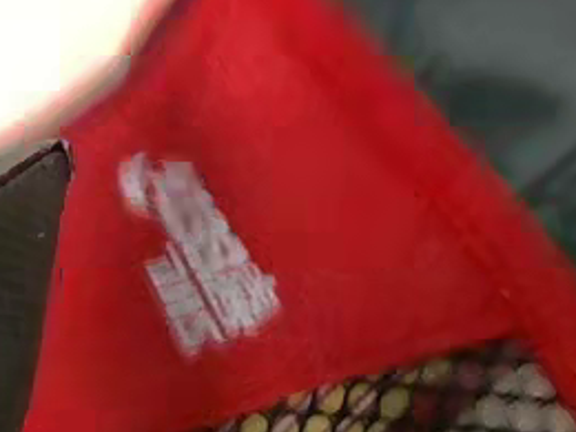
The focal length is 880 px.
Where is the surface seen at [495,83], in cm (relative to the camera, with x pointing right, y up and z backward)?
(3.4, 2.2, -14.5)

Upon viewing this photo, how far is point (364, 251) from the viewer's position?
0.134 metres

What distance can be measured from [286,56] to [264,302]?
0.041m

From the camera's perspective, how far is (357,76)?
0.468ft

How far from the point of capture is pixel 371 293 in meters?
0.132

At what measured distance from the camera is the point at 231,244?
13.7 centimetres

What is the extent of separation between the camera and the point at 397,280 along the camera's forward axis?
13.2 centimetres

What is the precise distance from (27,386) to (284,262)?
0.052 m

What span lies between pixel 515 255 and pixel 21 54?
9.5cm

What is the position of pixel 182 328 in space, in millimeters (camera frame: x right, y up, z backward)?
(-16, -16, -133)

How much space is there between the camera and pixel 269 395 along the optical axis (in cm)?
13.0

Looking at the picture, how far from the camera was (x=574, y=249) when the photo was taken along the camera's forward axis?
0.440 feet

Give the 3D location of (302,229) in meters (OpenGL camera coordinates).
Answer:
(0.002, -0.002, -0.136)

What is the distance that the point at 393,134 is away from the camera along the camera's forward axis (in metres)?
0.139

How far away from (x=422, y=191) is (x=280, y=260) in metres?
0.024

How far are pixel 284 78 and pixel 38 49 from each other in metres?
0.049

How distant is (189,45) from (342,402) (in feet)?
0.210

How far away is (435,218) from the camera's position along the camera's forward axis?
134mm
